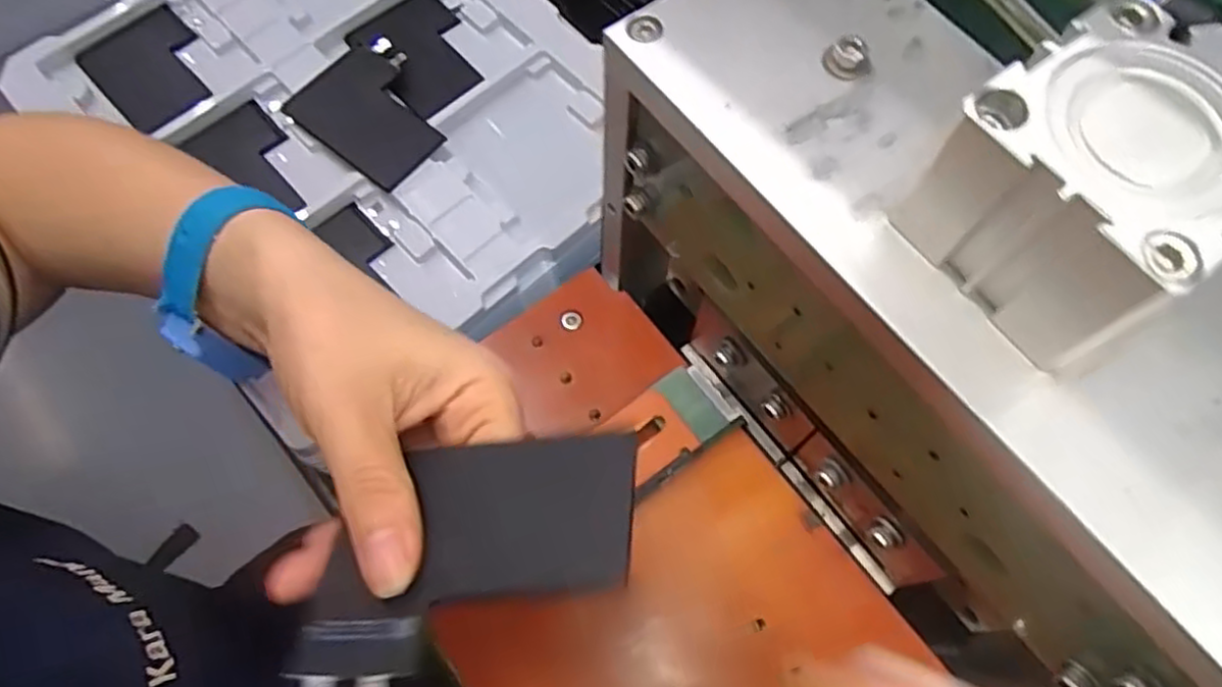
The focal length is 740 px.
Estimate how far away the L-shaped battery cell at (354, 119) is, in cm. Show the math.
Opposite edges: (323, 71), (413, 171)
True size ≈ 7.9 cm
Size in the image = √((413 − 323)² + (171 − 71)²) = 135 px
Distance = focal length × true size / size in the image = 740 × 7.9 / 135 = 43.3 cm
